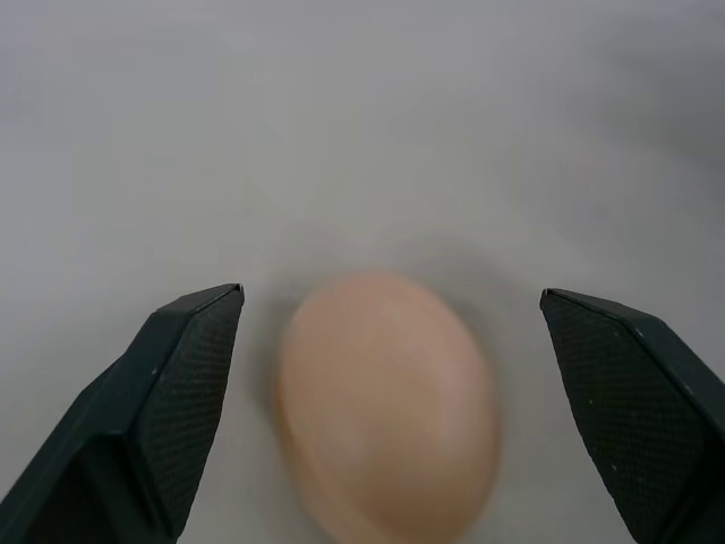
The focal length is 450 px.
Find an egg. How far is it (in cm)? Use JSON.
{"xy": [389, 419], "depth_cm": 7.7}
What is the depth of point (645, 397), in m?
0.07
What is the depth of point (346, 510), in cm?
7.4
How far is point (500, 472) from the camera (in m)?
0.09
